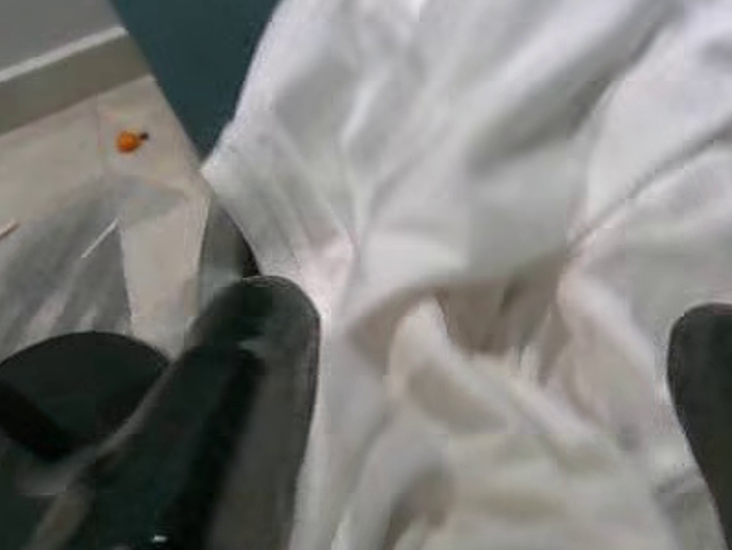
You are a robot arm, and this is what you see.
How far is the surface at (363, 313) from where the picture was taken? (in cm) about 19.6 centimetres
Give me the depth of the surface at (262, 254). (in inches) about 10.2 inches
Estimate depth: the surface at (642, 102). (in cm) about 23.1 centimetres
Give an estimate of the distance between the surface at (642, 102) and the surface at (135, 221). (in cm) about 95.1 centimetres
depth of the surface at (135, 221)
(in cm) about 108.9 centimetres
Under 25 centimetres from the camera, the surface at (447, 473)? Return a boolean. true
